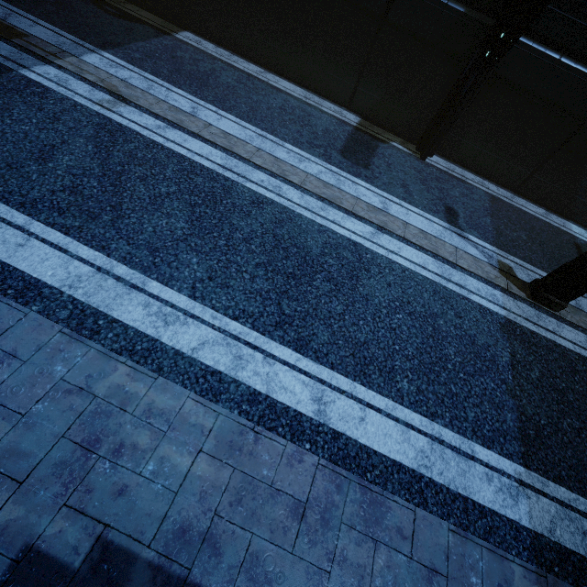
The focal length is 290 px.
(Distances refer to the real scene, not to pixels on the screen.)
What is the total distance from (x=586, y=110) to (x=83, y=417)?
12.1 m

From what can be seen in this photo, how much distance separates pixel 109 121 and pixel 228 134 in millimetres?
2345

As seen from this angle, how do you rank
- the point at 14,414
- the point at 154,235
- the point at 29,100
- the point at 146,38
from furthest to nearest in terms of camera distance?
the point at 146,38 → the point at 29,100 → the point at 154,235 → the point at 14,414

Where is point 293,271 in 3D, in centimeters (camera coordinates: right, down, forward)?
(-1, -36, 490)

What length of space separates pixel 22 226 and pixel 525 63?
11.0 m

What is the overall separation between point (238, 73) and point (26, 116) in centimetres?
581

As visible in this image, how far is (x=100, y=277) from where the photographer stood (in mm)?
3896

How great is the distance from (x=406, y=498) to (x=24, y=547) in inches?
144

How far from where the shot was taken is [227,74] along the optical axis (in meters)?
8.49

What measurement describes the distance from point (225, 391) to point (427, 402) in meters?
2.86

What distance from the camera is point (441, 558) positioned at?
10.4ft

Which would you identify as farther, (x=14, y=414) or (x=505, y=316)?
(x=505, y=316)

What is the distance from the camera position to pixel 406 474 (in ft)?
11.7

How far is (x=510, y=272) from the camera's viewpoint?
22.3ft

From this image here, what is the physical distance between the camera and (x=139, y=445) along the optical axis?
9.81ft

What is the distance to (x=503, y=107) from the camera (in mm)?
8109

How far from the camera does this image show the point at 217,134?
21.5 feet

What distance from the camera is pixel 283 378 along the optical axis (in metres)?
3.81

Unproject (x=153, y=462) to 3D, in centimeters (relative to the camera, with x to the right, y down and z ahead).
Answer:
(-140, 170, 294)

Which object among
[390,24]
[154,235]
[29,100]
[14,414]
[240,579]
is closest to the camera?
[240,579]

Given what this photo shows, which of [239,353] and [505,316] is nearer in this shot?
[239,353]

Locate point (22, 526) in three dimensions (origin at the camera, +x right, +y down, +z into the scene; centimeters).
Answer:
(-227, 195, 246)

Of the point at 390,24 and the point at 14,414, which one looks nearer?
the point at 14,414
